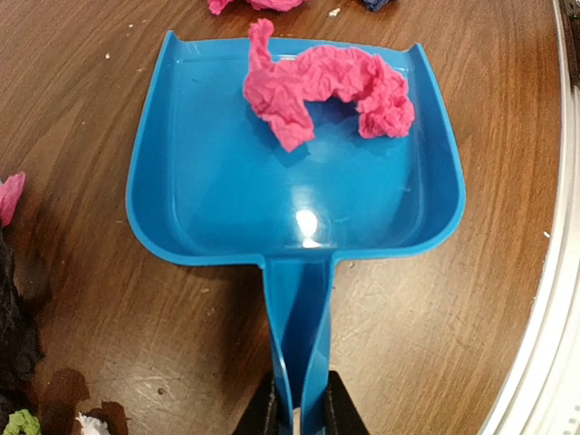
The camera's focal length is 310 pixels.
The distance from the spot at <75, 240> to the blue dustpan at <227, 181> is 7 cm.
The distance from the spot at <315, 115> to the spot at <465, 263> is 10 cm.
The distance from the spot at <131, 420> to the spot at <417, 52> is 22 cm.
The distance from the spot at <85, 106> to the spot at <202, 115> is 6 cm.
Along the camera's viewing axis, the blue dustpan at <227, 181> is 12 cm out.
